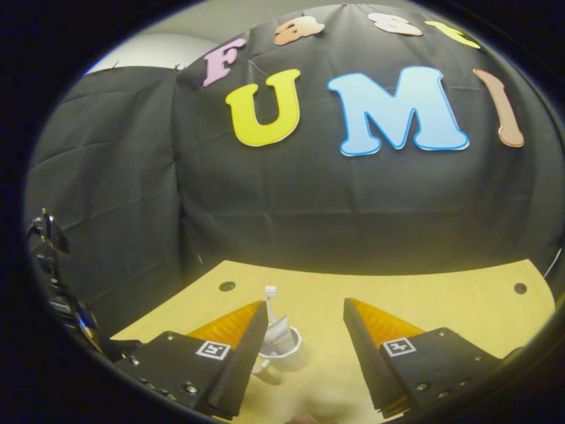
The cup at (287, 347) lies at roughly 21.0 cm from the camera.
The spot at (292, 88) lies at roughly 52.0 cm from the camera.
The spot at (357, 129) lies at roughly 46.2 cm from the camera.
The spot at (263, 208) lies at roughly 69.0 cm from the camera.
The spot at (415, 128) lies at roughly 36.7 cm from the camera.
